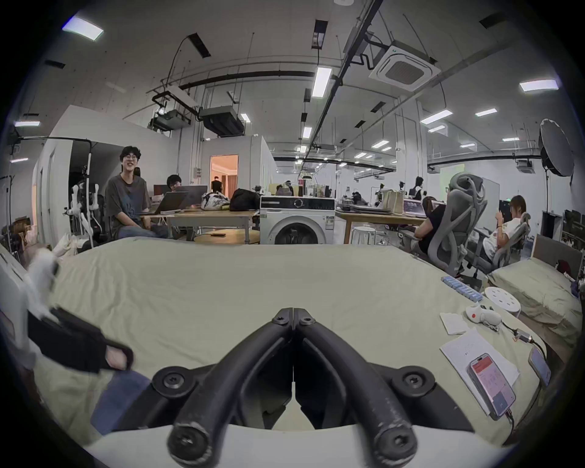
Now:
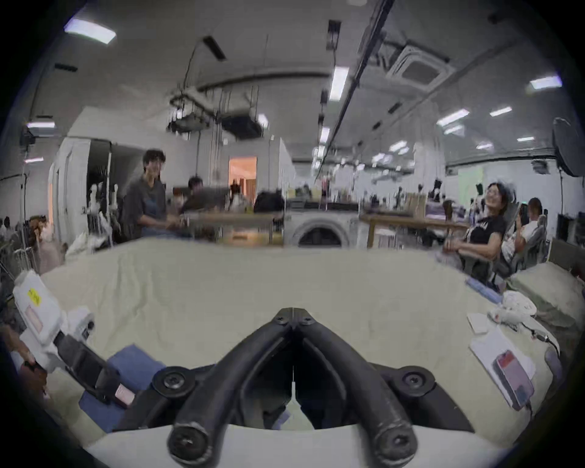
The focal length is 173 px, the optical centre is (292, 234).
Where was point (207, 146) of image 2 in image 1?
[189, 144]
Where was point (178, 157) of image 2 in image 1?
[159, 155]
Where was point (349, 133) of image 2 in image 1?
[332, 131]
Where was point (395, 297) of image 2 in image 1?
[366, 294]
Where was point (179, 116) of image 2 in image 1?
[161, 113]
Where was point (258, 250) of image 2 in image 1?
[233, 248]
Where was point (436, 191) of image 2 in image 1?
[417, 188]
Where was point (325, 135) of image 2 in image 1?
[307, 133]
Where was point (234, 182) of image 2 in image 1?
[216, 179]
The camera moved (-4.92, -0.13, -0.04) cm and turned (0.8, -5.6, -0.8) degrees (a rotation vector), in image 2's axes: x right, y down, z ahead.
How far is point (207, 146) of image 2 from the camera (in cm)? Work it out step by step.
Same point in image 1: (189, 144)
Lens distortion: too large to triangulate
Depth ≈ 520.3 cm
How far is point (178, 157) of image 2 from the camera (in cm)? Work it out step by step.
Same point in image 1: (159, 155)
Lens distortion: too large to triangulate
Depth ≈ 458.5 cm
